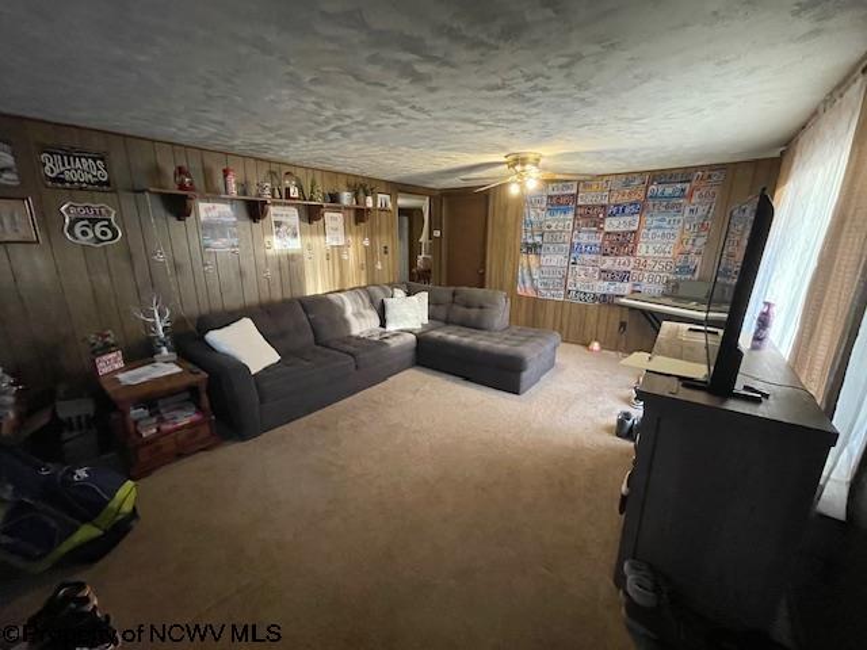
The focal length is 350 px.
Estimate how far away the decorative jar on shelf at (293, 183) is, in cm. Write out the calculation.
Edges: (290, 171), (294, 199)
Real size ≈ 28.4 cm
Size in pixels = √((294 − 290)² + (199 − 171)²) = 28 px
Distance from the camera = focal length × real size / size in pixels = 350 × 28.4 / 28 = 355.0 cm
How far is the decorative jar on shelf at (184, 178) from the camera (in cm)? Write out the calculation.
Edges: (181, 164), (186, 192)
Real size ≈ 20.8 cm
Size in pixels = √((186 − 181)² + (192 − 164)²) = 28 px
Distance from the camera = focal length × real size / size in pixels = 350 × 20.8 / 28 = 260.0 cm
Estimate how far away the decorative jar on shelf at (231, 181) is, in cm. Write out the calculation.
Edges: (228, 166), (231, 196)
Real size ≈ 24.9 cm
Size in pixels = √((231 − 228)² + (196 − 166)²) = 30 px
Distance from the camera = focal length × real size / size in pixels = 350 × 24.9 / 30 = 290.5 cm
